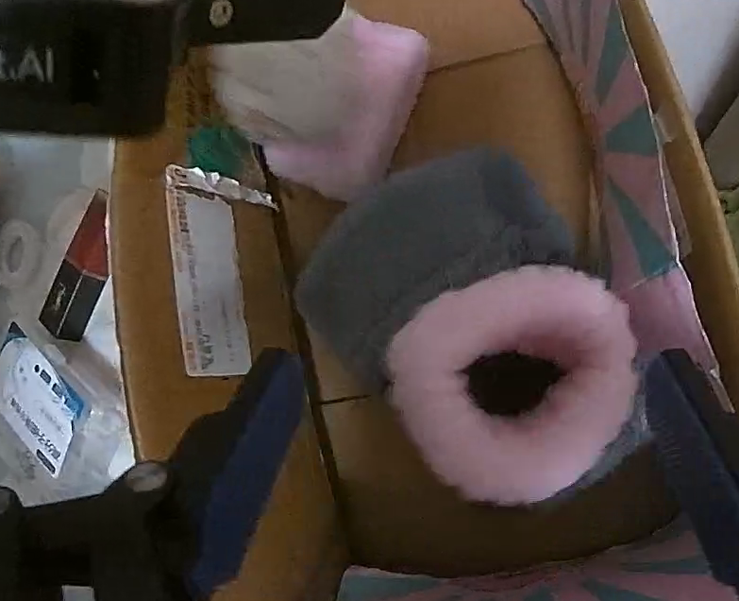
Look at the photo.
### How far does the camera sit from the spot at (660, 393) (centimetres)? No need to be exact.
10 cm

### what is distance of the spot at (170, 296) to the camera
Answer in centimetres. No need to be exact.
17 cm

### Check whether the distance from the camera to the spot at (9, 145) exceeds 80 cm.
nope

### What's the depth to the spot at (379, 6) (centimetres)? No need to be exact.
25 cm

